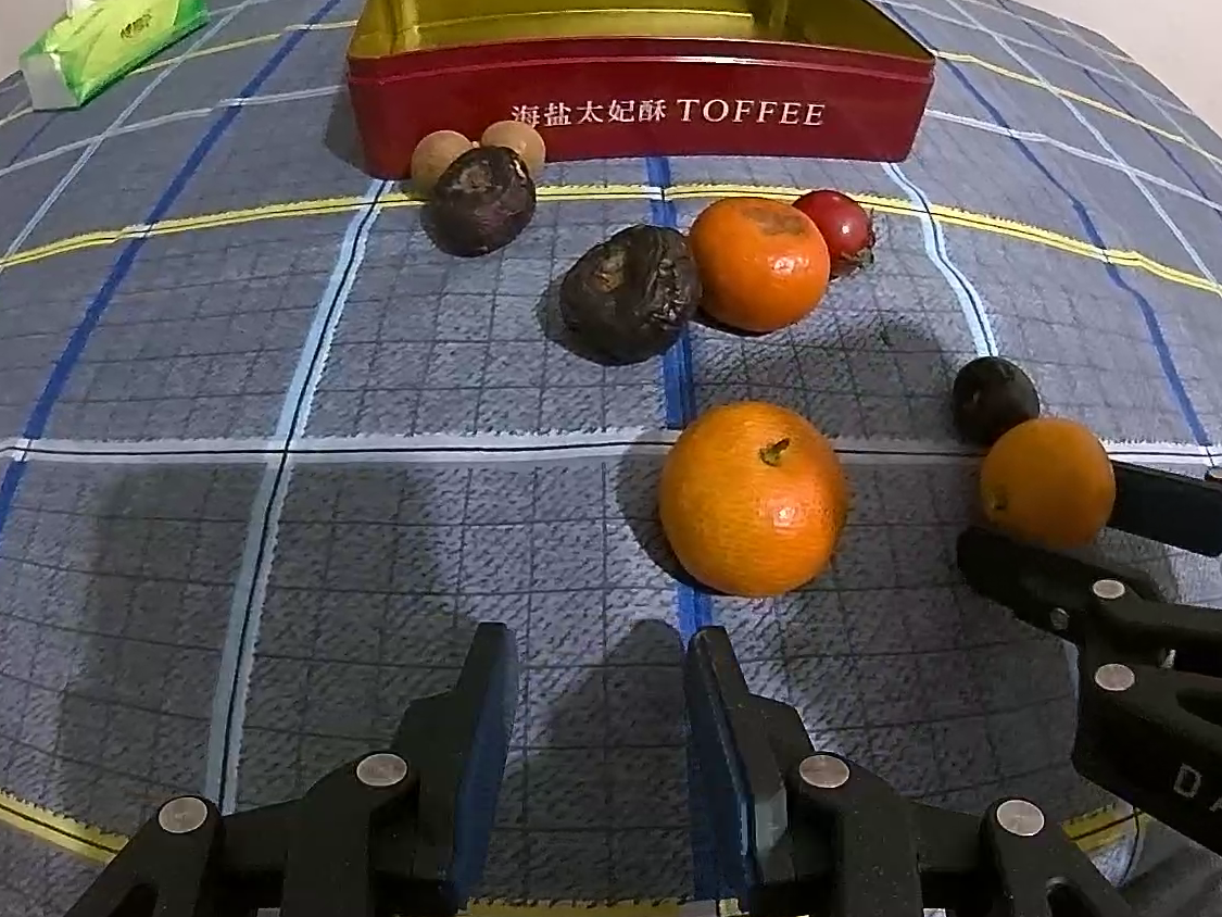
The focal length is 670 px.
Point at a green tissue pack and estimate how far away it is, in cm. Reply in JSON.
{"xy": [126, 11], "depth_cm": 29.9}
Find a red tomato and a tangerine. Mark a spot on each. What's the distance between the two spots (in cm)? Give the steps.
Red tomato: at (844, 226), depth ≈ 18.6 cm
Tangerine: at (754, 491), depth ≈ 12.6 cm
Gap in the image plane ≈ 9.1 cm
Depth gap = 18.6 - 12.6 = 6.0 cm
Straight-line distance = sqrt(gap in the image plane^2 + depth gap^2) = sqrt(9.1^2 + 6.0^2) = 10.9 cm
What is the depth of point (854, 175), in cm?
23.7
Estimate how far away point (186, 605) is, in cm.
13.9
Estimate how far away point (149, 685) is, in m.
0.13
